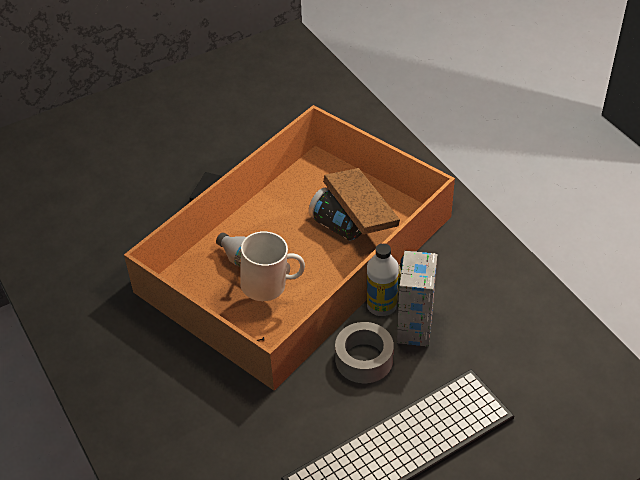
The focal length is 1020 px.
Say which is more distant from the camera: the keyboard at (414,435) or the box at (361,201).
the box
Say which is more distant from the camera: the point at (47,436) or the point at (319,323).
the point at (47,436)
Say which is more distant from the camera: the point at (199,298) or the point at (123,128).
the point at (123,128)
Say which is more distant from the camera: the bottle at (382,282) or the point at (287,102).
the point at (287,102)
